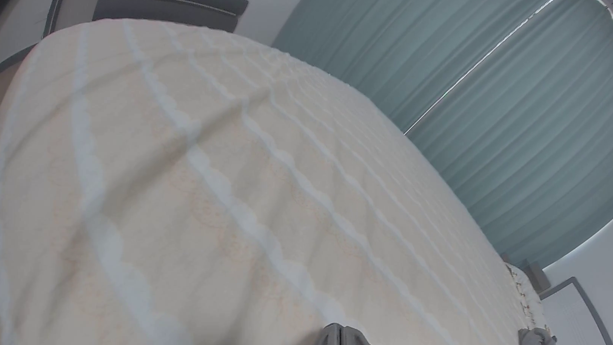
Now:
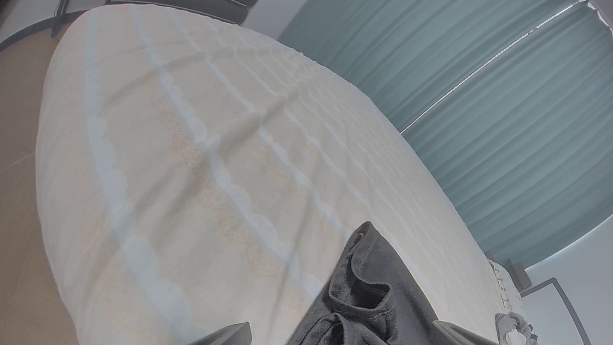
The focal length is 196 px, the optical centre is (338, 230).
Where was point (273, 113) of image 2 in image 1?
[218, 122]
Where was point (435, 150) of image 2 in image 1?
[443, 148]
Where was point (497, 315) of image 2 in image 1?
[521, 332]
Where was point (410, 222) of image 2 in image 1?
[424, 248]
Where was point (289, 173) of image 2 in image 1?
[225, 217]
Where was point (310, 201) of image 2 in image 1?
[261, 263]
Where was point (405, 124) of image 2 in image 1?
[409, 122]
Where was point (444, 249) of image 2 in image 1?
[463, 271]
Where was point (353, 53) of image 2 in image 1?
[349, 52]
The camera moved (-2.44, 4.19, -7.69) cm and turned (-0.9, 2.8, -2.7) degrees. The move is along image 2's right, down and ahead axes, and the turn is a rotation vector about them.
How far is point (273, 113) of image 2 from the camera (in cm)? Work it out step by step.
Match in image 1: (218, 122)
Lens distortion: too large to triangulate
Estimated depth ≈ 20.7 cm
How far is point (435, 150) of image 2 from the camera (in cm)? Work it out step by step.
Match in image 1: (443, 148)
Lens distortion: too large to triangulate
Estimated depth ≈ 142.8 cm
